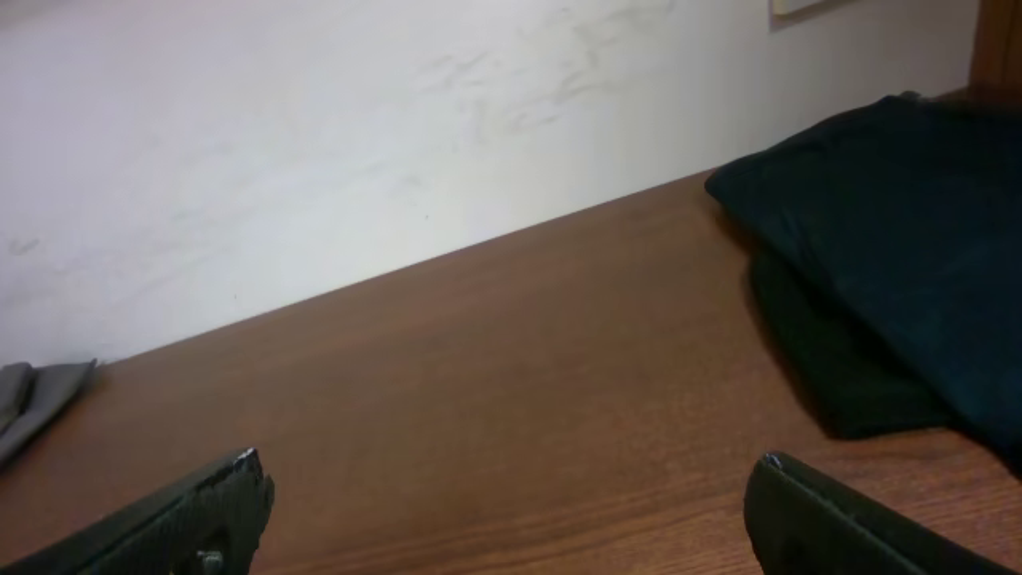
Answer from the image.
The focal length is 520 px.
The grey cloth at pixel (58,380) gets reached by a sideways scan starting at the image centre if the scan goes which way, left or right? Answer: left
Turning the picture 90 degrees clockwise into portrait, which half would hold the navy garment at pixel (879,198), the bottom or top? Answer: bottom
